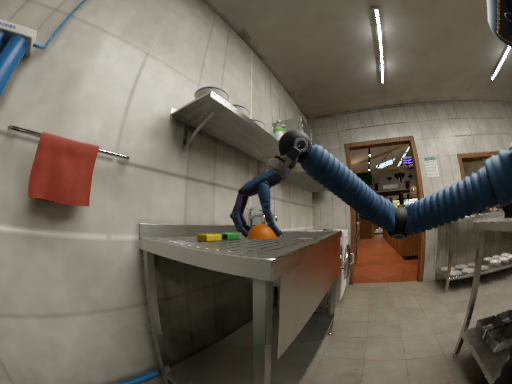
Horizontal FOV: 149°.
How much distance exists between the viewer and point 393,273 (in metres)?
2.550

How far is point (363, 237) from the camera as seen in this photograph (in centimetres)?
850.7

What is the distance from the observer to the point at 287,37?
4.975 feet

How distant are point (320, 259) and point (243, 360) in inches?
28.00

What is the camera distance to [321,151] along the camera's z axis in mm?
460

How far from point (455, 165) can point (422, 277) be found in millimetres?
1709

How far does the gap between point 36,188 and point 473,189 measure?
118.8 cm

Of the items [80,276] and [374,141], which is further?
[374,141]

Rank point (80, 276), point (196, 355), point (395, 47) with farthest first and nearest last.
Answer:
point (395, 47) → point (196, 355) → point (80, 276)

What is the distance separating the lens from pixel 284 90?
2.407m

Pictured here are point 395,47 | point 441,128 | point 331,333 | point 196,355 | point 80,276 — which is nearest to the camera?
point 80,276

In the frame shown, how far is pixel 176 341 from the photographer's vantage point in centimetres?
74.2

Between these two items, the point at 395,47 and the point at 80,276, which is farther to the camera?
the point at 395,47

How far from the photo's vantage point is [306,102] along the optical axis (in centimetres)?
270.0

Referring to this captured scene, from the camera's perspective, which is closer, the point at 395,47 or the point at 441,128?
the point at 395,47

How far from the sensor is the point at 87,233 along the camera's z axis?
511 mm

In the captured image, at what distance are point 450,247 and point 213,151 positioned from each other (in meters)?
2.611

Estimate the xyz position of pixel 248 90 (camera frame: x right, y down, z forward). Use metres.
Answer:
(-0.067, -0.904, 1.577)

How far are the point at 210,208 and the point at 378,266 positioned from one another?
369.1 cm

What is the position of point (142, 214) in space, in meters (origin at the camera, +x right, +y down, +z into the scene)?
(-0.484, 0.096, 0.732)

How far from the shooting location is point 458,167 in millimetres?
1744

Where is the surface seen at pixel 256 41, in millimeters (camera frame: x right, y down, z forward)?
(5, -1544, 1588)

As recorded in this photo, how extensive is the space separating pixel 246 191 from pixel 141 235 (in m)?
0.547
